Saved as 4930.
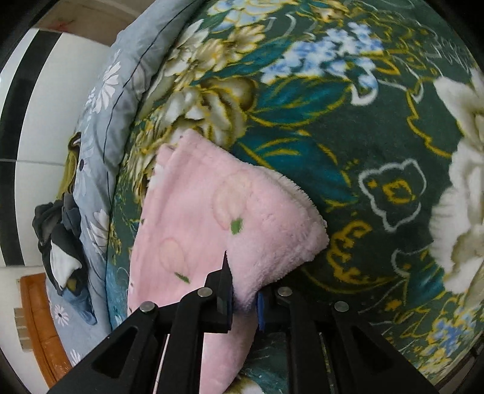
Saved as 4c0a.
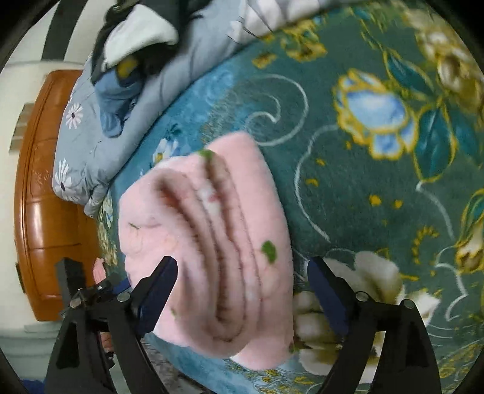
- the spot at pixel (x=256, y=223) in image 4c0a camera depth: 14.4cm
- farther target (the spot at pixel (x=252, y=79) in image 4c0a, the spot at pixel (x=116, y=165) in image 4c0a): the spot at pixel (x=116, y=165) in image 4c0a
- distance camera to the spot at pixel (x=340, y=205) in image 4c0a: 13.1cm
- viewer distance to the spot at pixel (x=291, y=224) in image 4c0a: 16.0cm
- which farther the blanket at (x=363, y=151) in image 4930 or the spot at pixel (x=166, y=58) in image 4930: the spot at pixel (x=166, y=58) in image 4930
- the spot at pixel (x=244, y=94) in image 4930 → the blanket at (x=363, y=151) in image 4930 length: 12.7cm
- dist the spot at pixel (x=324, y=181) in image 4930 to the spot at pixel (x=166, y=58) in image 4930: 35.8cm
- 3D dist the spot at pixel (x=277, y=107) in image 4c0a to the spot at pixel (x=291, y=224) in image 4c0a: 11.1cm
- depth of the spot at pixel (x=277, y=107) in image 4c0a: 15.9cm
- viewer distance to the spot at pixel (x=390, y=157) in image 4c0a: 10.2cm
